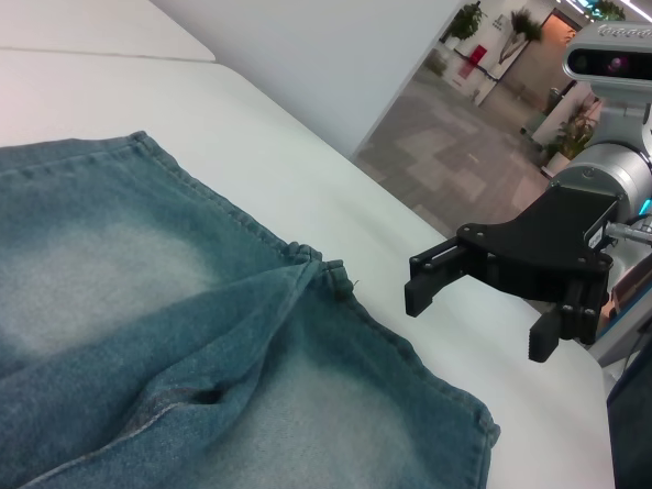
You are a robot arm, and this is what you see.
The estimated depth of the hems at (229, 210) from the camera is 49 cm.
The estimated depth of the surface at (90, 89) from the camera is 55 cm.
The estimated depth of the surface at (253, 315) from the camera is 35 cm.
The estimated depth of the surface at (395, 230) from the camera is 70 cm.
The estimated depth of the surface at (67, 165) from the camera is 41 cm.
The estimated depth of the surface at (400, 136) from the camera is 413 cm.
